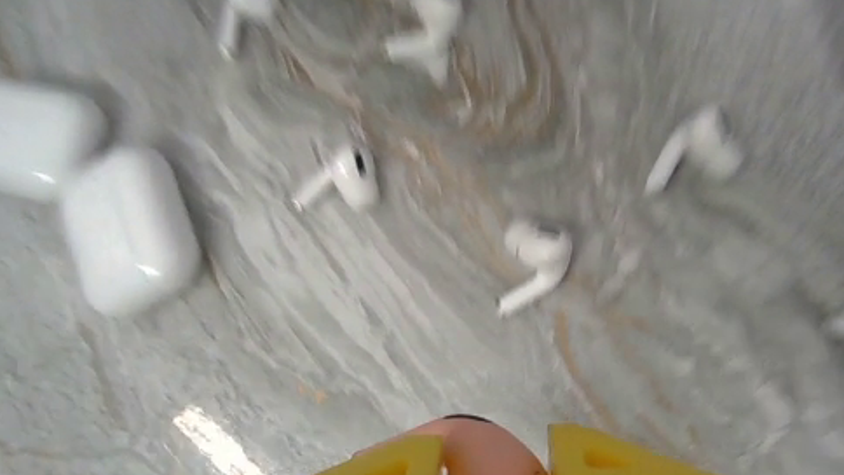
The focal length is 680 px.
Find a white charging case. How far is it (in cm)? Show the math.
Location: (126, 220)
Edges: (105, 155), (152, 305)
Span in the image = sqrt((152 - 105)**2 + (305 - 155)**2) = 157 px
True span ~ 5.8 cm
Depth = focal length * true span / span in the image = 680 * 5.8 / 157 = 25.1 cm
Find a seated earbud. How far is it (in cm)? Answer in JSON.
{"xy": [351, 170], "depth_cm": 23.3}
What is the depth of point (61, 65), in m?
0.286
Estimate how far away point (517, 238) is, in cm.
21.9
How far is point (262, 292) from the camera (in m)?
0.245
